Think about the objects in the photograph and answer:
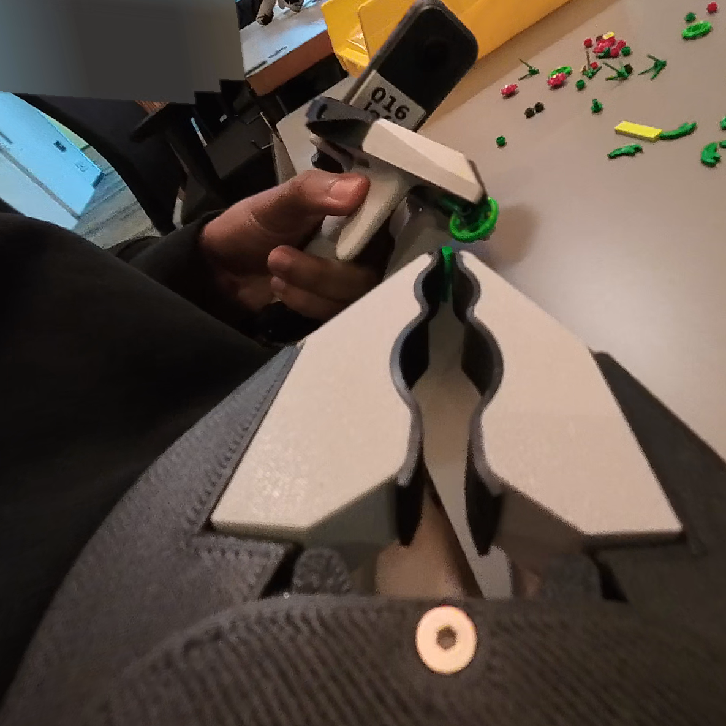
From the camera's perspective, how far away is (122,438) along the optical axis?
0.732 feet

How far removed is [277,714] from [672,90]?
0.36 metres

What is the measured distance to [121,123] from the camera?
1.15 meters

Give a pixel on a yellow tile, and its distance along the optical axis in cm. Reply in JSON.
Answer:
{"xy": [638, 129], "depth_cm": 25.3}

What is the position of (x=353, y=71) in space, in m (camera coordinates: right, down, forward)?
(-0.010, -0.352, 0.559)

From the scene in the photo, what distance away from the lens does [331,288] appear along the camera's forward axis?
251mm

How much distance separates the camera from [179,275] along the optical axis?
302mm

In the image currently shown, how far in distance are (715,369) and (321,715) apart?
16.6 cm

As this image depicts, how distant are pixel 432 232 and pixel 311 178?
6.1cm

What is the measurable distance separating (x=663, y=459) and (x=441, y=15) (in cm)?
26.6

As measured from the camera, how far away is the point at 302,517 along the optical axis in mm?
71

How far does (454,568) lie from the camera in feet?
0.57

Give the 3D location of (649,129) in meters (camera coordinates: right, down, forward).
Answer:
(0.165, -0.136, 0.247)

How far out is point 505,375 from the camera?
8.7 cm

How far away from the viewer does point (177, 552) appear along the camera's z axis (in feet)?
0.23
